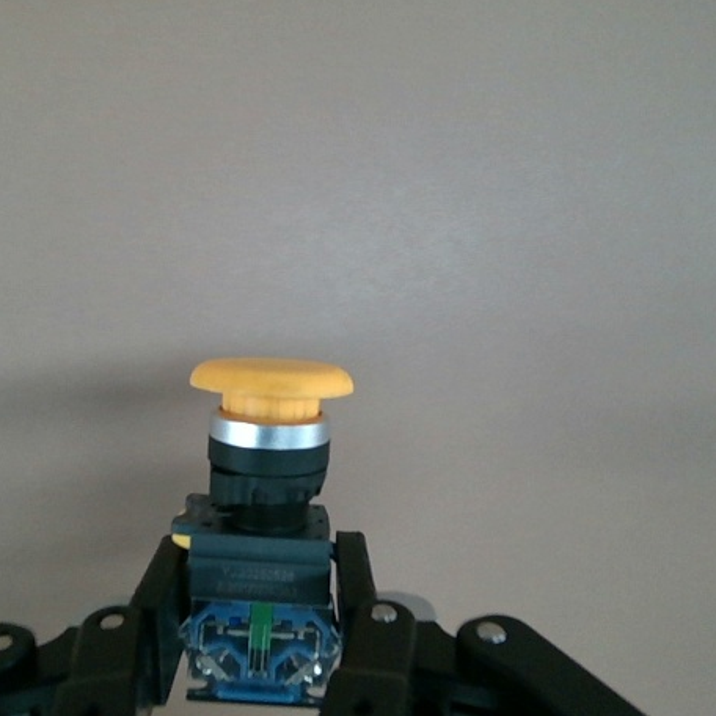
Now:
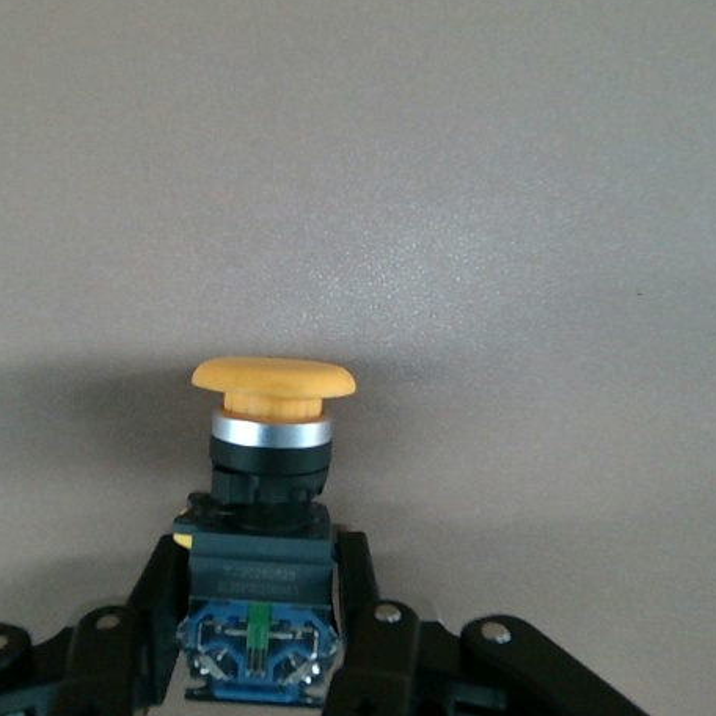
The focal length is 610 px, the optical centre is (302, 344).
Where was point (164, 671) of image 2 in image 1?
on the gripper
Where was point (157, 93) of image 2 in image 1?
[324, 155]
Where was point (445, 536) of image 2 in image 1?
[460, 368]
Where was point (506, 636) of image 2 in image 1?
on the gripper
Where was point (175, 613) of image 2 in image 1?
on the gripper
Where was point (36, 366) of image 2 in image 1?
[266, 288]
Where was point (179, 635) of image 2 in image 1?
on the gripper
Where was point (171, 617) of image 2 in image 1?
on the gripper
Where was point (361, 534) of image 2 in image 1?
on the gripper
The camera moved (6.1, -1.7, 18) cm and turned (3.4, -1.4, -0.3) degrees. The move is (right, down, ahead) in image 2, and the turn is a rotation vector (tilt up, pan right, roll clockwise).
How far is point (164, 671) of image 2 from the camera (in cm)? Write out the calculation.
Same point in image 1: it moves with the camera, so can't triangulate
Depth ~ 12.8 cm
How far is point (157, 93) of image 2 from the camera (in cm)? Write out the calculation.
Same point in image 1: (324, 155)
Lens distortion: small
With the camera's turn undone = (324, 155) rotated by (-3.4, 1.4, 0.3) degrees = (339, 194)
Disparity in x = 339 - 157 = 182 px
Pixels from centre = 339 - 302 = 37 px
Depth = (focal length * move right - pixels from centre * move ahead) / disparity = (610 * 6.1 - 37 * 18) / 182 = (3721 - 666) / 182 = 3055 / 182 = 16.8 cm
